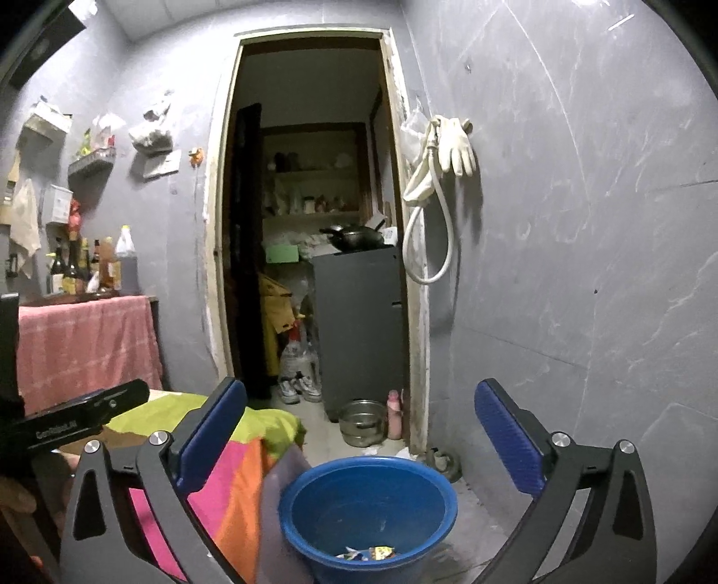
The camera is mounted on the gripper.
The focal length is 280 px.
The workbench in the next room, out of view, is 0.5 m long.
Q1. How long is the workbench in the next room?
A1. 0.5 m

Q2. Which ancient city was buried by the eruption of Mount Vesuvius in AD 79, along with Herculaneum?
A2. Pompeii

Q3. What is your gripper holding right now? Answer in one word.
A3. Nothing

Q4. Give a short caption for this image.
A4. Blue basin near a cluttered doorway

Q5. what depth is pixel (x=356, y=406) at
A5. Roughly 120.6 cm.

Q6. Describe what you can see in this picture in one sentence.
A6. A blue plastic basin sits on the floor in front of your open gripper in a grey-walled room, with a doorway leading to a cluttered space with shelves and a table of bottles on the left.

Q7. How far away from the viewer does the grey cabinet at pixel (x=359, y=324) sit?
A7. The depth is 128.2 cm.

